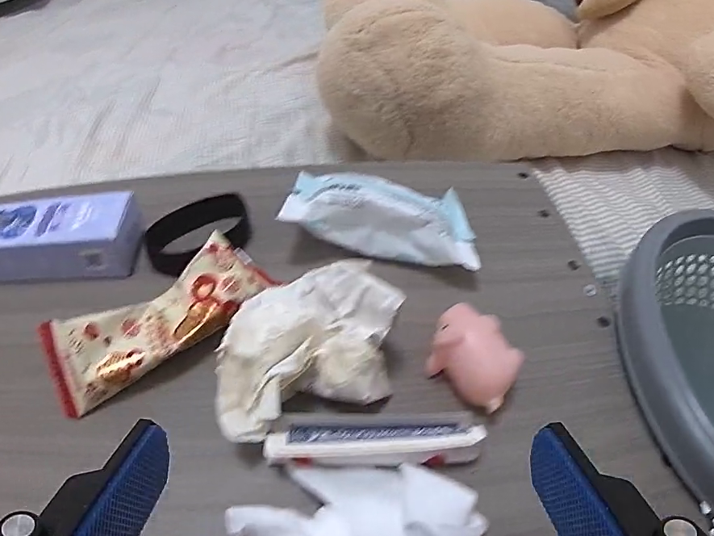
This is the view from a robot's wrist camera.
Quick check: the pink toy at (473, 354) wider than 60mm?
Nope
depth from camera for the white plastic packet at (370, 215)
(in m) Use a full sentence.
The z-distance from the camera to the white plastic packet at (370, 215) is 0.27m.
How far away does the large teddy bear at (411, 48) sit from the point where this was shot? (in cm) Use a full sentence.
In this image, the depth of the large teddy bear at (411, 48) is roughly 39cm.
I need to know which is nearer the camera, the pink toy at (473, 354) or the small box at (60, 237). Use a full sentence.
Comparing the pink toy at (473, 354) with the small box at (60, 237), the nearer to the camera is the pink toy.
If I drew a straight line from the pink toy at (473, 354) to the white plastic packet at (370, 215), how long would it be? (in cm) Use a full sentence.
The direct distance between the pink toy at (473, 354) and the white plastic packet at (370, 215) works out to 10cm.
